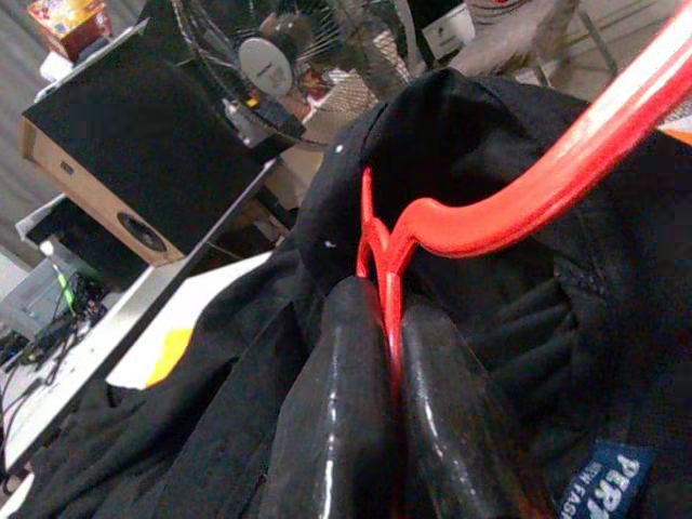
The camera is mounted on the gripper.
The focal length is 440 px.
how far the spot at (467, 416) from the spot at (450, 77)
[cm] Return JSON. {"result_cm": 11.3}
What's the range from the camera to the spot at (313, 202)? [cm] Return JSON. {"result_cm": 15.4}
Work out how far the spot at (90, 501) is from the camera's viewpoint. [cm] Return JSON. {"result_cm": 22.5}
From where this photo was taken, how far away is the spot at (450, 77)? [cm] Return JSON. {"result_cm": 13.8}
From the camera's point of view, is the spot at (467, 416) more than 9 centimeters away? Return JSON. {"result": false}
I'd like the distance from the camera to the spot at (596, 282). [cm] Return JSON. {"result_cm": 12.3}
More than 19 centimeters between the camera and the spot at (572, 362)? Return JSON. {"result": false}
